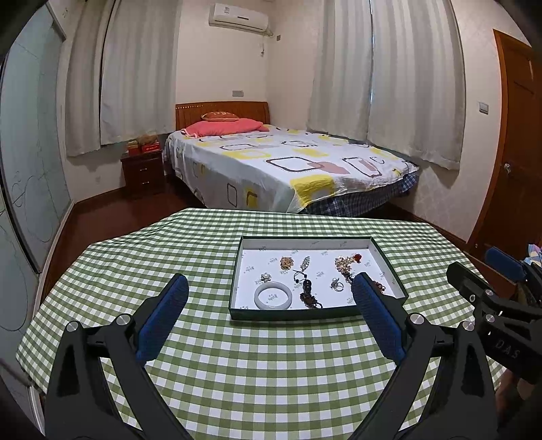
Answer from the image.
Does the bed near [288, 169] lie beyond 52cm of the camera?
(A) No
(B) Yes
(B)
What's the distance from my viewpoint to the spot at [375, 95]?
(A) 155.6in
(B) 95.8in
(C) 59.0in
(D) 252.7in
(C)
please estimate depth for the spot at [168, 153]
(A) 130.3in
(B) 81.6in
(B)
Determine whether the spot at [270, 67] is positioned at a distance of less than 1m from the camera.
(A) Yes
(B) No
(B)
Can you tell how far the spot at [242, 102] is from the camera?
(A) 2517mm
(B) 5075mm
(A)
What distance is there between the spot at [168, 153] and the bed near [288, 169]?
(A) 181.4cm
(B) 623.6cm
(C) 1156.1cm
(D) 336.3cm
(A)
